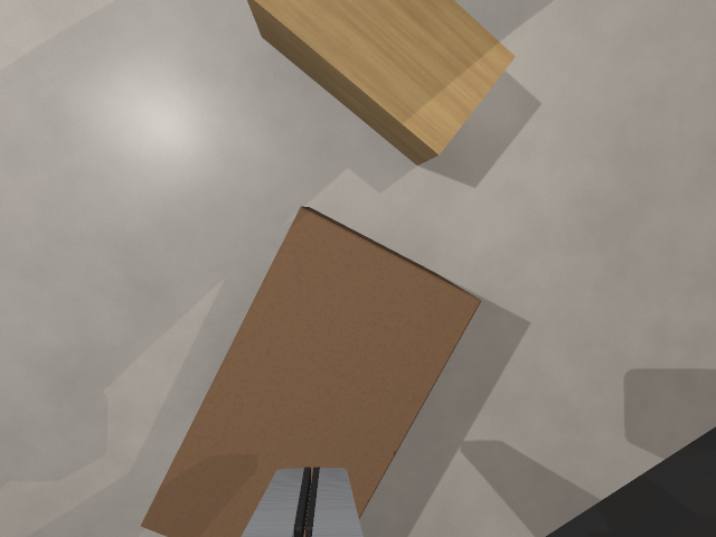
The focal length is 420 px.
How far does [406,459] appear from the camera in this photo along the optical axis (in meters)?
0.247

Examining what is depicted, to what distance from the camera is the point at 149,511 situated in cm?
16.3

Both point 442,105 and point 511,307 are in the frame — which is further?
point 511,307

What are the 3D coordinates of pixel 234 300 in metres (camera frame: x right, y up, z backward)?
(-0.067, -0.017, -0.227)

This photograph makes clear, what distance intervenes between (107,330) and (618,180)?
291mm

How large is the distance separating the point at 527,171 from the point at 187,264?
190 mm

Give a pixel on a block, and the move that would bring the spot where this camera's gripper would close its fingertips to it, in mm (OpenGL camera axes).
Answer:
(391, 62), offset (25, 138, -65)

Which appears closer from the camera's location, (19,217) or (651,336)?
(19,217)

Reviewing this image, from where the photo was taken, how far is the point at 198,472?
0.162 m

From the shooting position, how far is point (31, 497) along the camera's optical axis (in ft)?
0.772

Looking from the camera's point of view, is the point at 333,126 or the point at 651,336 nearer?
the point at 333,126

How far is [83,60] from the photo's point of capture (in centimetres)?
20.6

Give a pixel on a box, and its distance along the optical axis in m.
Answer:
[313, 377], 0.159 m

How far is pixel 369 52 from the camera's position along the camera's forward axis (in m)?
0.171

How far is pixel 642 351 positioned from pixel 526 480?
0.104 metres

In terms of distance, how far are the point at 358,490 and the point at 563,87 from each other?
0.222 m

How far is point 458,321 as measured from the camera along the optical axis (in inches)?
6.31

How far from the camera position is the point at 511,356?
0.796 feet

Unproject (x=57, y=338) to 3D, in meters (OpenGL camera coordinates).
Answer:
(-0.161, -0.037, -0.224)
